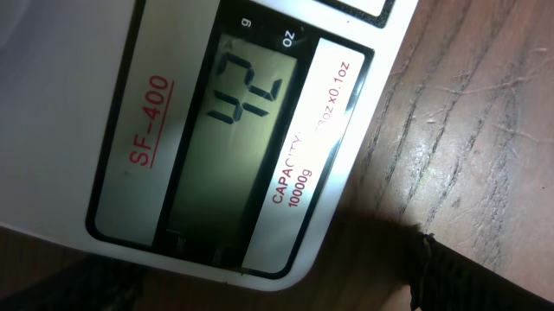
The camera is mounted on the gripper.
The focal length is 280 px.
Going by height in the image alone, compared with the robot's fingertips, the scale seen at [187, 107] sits higher.
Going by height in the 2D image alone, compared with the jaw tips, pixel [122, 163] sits higher.
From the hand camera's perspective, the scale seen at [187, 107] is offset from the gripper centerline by 0.052 m up.
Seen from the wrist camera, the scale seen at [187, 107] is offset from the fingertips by 0.022 m to the left.
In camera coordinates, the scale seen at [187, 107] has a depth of 0.070 m.
